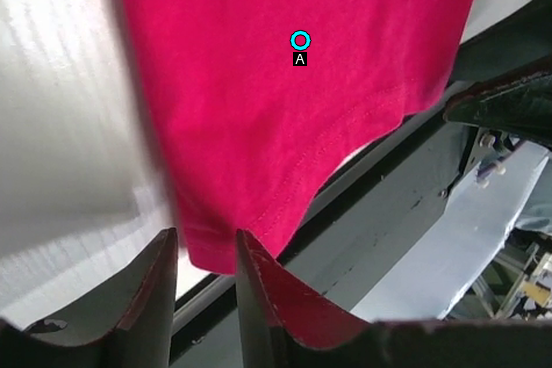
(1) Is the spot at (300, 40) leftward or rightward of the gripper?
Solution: right
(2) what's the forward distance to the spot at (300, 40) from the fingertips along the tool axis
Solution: 0.053 meters
